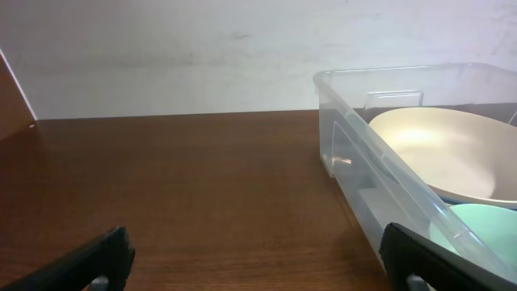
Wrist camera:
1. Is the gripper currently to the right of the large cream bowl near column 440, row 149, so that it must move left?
nope
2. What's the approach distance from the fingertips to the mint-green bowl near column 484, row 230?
The mint-green bowl near column 484, row 230: 0.111 meters.
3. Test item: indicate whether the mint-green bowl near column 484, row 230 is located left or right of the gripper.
My answer: right.
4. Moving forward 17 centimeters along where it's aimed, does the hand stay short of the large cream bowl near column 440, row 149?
yep
